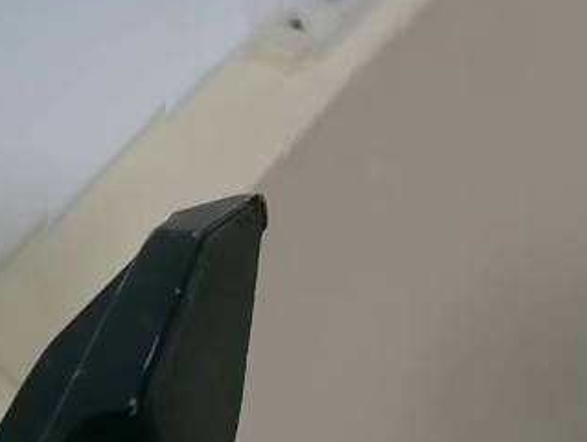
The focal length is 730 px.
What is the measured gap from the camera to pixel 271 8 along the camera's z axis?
2.255 ft

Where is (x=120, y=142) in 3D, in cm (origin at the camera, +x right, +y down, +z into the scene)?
(-15.0, -7.0, 66.4)

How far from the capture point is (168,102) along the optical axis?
67.6 cm

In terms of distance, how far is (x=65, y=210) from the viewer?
2.096 ft

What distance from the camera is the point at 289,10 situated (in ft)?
2.092

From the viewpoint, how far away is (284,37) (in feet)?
2.074

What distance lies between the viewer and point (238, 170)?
0.504 metres

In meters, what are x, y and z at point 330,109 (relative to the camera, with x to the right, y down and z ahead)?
(0.026, -0.076, 0.495)

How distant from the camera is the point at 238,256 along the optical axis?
0.089 m

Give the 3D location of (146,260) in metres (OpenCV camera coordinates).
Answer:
(-0.015, 0.004, 0.077)

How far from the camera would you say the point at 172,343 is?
6.7 cm

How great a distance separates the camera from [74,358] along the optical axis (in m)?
0.068
